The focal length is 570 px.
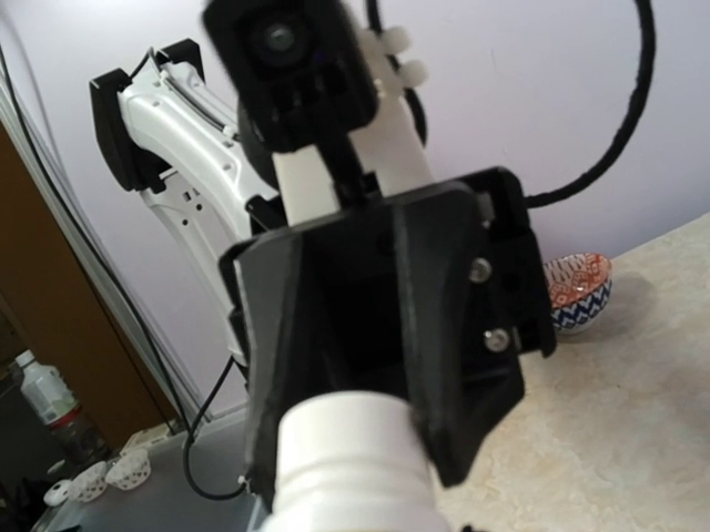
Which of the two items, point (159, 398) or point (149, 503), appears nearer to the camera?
point (149, 503)

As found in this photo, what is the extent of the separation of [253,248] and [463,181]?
67 mm

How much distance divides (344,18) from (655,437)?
0.402 meters

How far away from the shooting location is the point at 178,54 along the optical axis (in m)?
0.417

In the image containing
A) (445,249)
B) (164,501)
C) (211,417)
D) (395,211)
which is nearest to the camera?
(445,249)

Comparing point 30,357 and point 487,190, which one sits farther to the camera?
point 30,357

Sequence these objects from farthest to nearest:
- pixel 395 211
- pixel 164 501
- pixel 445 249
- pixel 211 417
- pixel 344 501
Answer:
pixel 211 417 → pixel 164 501 → pixel 395 211 → pixel 445 249 → pixel 344 501

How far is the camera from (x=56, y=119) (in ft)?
2.379

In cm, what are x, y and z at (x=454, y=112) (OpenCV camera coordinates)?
(13.4, -19.7, 70.4)

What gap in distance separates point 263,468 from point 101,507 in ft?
2.546

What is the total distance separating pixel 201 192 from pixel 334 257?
23.8 cm

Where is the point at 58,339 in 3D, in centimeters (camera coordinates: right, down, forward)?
(-47.2, 11.9, 85.4)

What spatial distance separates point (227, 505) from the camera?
1.967 feet

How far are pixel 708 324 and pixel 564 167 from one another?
303 mm

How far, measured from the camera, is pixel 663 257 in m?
0.631

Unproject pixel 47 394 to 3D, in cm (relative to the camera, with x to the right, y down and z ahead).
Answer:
(-50.1, 21.2, 86.0)

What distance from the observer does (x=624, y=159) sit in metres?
0.705

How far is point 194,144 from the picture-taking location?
361 millimetres

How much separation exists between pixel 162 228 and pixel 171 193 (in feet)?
1.021

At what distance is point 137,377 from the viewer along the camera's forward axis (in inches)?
33.83

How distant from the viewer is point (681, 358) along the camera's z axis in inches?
18.07

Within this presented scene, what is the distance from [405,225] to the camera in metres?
0.142

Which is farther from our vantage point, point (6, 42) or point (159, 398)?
point (159, 398)
